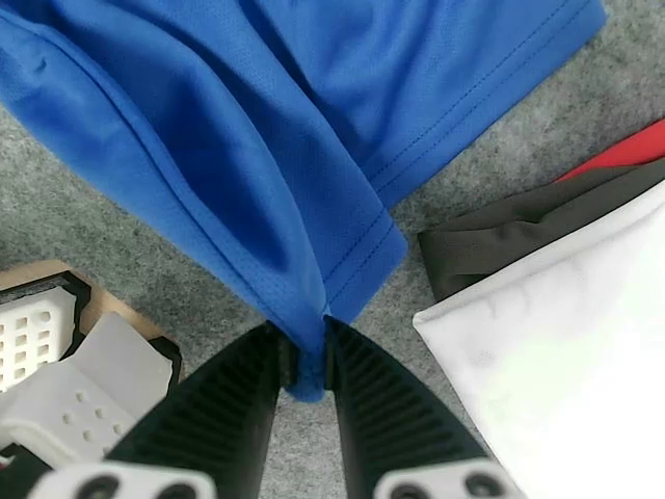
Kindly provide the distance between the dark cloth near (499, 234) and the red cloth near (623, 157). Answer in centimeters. 7.2 centimeters.
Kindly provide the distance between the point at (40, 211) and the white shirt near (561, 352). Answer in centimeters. 23.8 centimeters.
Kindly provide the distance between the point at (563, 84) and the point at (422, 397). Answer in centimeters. 18.2 centimeters.
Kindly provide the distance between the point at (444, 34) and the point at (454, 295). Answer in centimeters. 11.0 centimeters.
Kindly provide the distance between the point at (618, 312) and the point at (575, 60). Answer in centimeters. 11.4 centimeters.
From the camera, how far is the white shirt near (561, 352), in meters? 0.204 meters.
